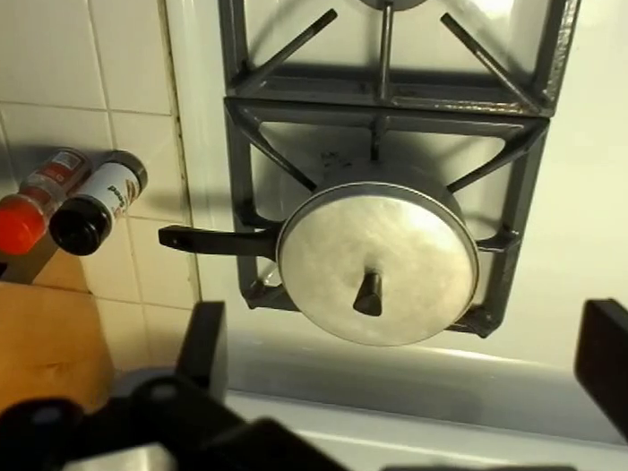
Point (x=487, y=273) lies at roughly 24.9 inches from the camera.
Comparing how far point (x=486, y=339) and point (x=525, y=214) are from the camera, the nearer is point (x=525, y=214).
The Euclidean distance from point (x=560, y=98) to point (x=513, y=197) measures 3.6 inches.
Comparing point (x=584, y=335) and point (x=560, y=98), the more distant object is point (x=560, y=98).
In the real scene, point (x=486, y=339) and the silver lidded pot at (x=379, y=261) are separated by 8.7 inches, point to point.
